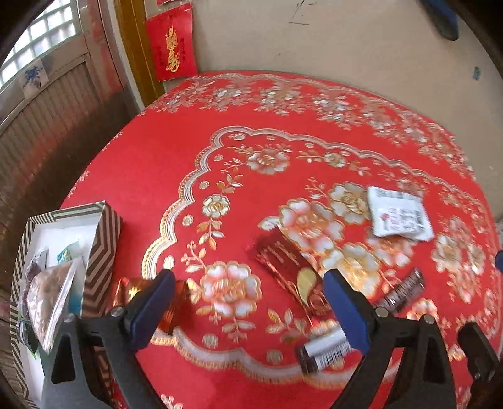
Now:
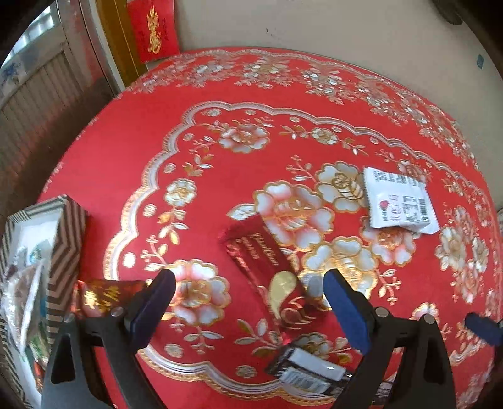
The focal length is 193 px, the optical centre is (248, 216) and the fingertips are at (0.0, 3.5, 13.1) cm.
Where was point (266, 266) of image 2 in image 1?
[290, 266]
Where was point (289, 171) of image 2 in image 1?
[307, 190]
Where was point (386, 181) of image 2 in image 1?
[386, 197]
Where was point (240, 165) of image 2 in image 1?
[266, 184]
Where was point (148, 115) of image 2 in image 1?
[176, 134]
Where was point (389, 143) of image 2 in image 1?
[390, 164]
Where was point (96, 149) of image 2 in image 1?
[127, 162]
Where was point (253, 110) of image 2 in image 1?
[273, 136]
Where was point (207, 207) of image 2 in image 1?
[240, 219]
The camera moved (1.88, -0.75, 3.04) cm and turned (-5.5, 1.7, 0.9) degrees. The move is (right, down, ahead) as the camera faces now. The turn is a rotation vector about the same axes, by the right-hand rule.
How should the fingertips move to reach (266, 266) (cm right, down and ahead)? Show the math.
Same point in image 1: (290, 266)
Lens distortion: small
Without the rotation = (290, 266) rotated by (5.5, -1.7, -0.9) degrees = (284, 246)
Parallax in y = 246 - 266 = -20 px
Pixels from centre = 246 - 216 = 30 px
Depth = (focal length * move down - pixels from centre * move ahead) / parallax = (193 * (-0.75) - 30 * 3.04) / (-20) = (-144.75 - 91.2) / (-20) = -235.95 / (-20) = 11.8 cm
Right of the camera = (x - centre x) * depth / focal length = (266 - 248) * 11.8 / 193 = 1.1 cm
Down from the camera = (y - centre y) * depth / focal length = (266 - 216) * 11.8 / 193 = 3.1 cm
Offset = (right, down, depth) - fingertips = (1.1, 3.1, 11.8) - (0.0, 3.5, 13.1) = (1.1, -0.4, -1.3) cm
Between the fingers? yes
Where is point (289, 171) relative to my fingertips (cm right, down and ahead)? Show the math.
Same point in image 1: (307, 190)
Lens distortion: small
Without the rotation = (307, 190) rotated by (5.5, -1.7, -0.9) degrees = (301, 170)
Parallax in x = 301 - 289 = 12 px
Pixels from centre = 301 - 248 = 53 px
Depth = (focal length * move right - pixels from centre * move ahead) / parallax = (193 * 1.88 - 53 * 3.04) / 12 = (362.84 - 161.12) / 12 = 201.72 / 12 = 16.8 cm
Right of the camera ≈ 3.7 cm
Down from the camera ≈ -4.1 cm
Offset = (right, down, depth) - fingertips = (3.7, -4.1, 16.8) - (0.0, 3.5, 13.1) = (3.7, -7.6, 3.7) cm
Between the fingers? no
